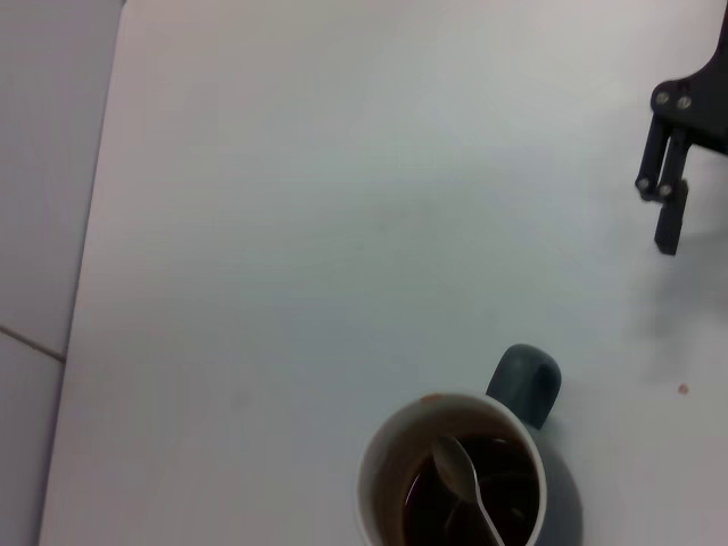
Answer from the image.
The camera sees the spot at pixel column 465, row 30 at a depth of 49.9 centimeters.
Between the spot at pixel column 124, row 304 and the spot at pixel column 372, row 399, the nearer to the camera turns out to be the spot at pixel column 372, row 399.
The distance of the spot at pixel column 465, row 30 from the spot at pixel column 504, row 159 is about 12.1 centimeters.
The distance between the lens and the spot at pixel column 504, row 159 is 43.6 centimeters.
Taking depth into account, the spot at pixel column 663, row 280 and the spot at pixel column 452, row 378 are 12.2 centimeters apart.
